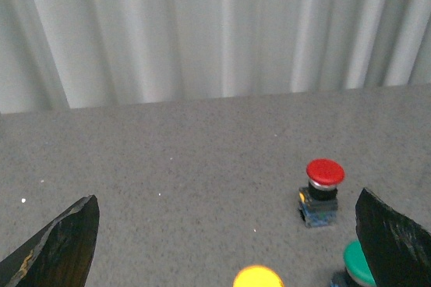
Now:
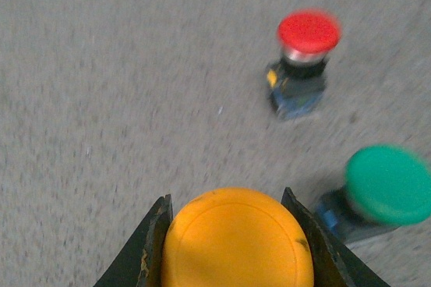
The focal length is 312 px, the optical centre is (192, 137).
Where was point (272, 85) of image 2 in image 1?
[302, 201]
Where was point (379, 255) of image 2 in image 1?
out of view
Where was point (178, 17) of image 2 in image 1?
[238, 149]
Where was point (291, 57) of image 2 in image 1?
[314, 185]
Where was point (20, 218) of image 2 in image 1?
[124, 267]
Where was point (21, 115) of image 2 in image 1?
[127, 199]
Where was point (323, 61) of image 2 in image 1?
[335, 190]
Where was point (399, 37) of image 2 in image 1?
[394, 181]
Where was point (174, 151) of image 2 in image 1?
[232, 238]
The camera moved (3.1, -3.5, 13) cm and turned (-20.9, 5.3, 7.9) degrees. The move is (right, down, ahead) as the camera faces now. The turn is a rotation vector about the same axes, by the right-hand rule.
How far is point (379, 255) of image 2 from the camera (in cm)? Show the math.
Match in image 1: out of view, so can't triangulate
Depth by eye ≈ 18.7 cm
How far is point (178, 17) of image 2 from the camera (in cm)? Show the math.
Match in image 1: (238, 149)
Lens distortion: small
Without the rotation = (238, 149) rotated by (20.9, -5.3, -7.9) degrees = (203, 27)
Parallax in x = 203 - 178 = 25 px
Pixels from centre = 203 - 192 = 11 px
Depth = (focal length × move right - pixels from centre × move ahead) / parallax = (312 × 3.1 - 11 × 13) / 25 = (967.2 - 143) / 25 = 824.2 / 25 = 33.0 cm
